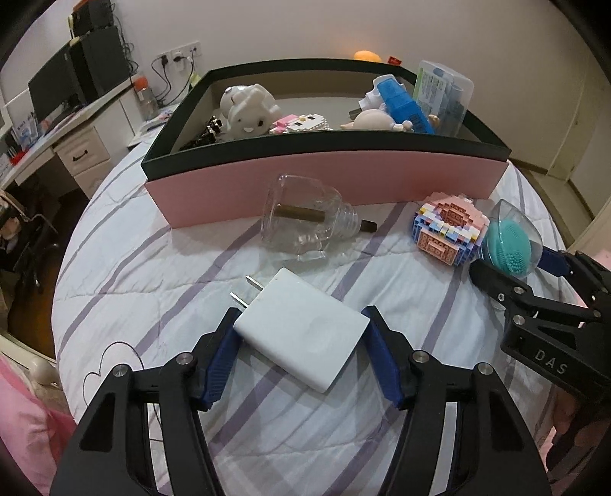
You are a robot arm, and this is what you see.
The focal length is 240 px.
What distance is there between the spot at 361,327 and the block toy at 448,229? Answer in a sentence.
The distance is about 8.4 centimetres.

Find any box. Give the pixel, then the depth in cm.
324,179, 13.7 centimetres

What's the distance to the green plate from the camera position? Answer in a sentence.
The camera can't see the green plate from here.

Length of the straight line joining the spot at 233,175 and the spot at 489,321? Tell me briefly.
Around 17.9 centimetres.

